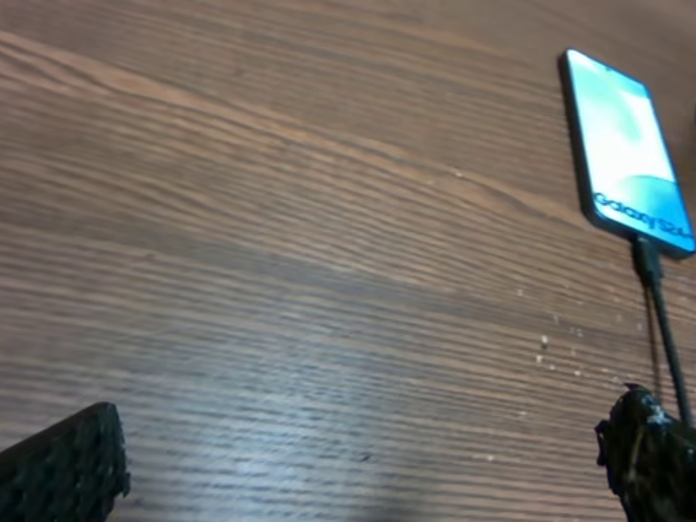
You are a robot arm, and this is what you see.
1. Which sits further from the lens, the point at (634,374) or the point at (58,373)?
The point at (634,374), I'd say.
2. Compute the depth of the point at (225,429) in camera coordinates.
Depth: 139 mm.
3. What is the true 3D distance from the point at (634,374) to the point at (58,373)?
~226 mm
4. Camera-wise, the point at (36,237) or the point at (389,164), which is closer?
The point at (36,237).
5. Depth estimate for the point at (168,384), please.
Close to 139 mm.
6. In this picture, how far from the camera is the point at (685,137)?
Roughly 351 mm from the viewpoint.
